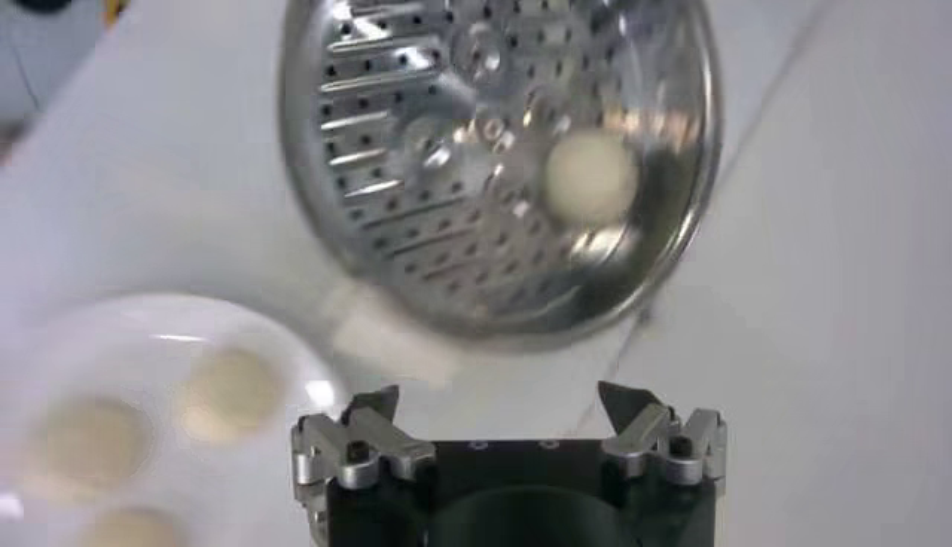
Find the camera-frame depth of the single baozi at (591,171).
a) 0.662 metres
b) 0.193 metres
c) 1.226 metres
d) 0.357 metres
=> d
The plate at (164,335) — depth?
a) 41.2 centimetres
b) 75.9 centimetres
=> a
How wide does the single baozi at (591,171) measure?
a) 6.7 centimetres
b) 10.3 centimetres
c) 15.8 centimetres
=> a
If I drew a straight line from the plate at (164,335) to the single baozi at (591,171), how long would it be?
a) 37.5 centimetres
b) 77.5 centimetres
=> a
